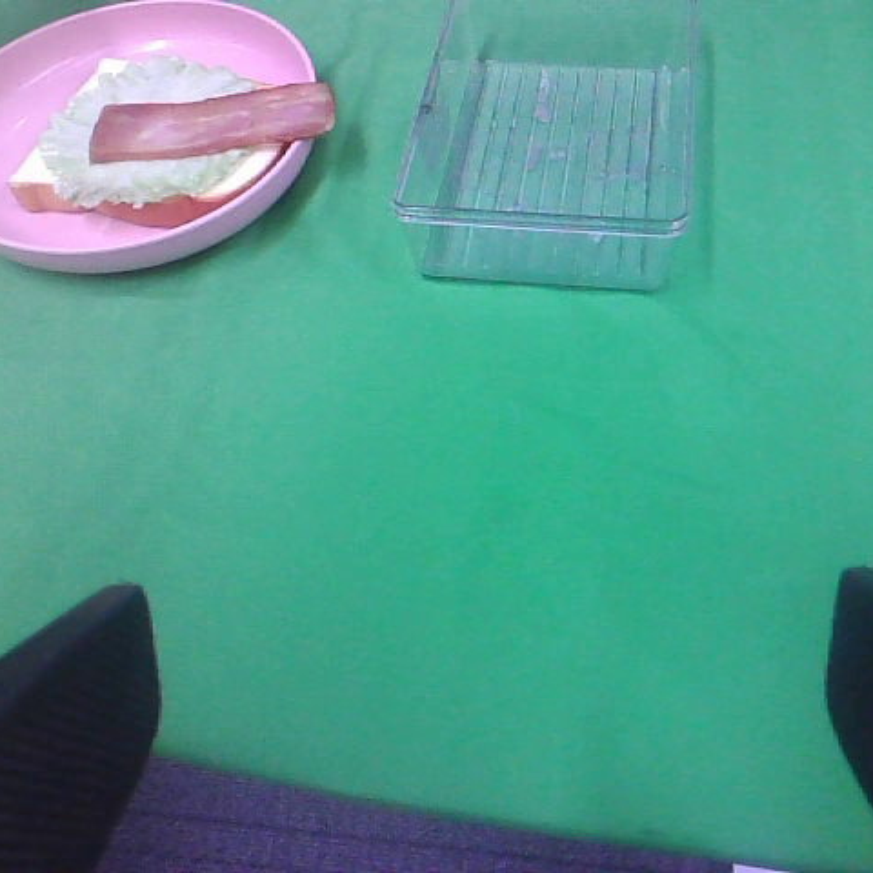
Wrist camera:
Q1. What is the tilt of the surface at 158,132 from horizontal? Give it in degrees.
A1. About 15°

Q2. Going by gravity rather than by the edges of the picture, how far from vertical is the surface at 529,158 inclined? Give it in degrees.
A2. About 90°

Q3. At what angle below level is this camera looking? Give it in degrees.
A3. About 57°

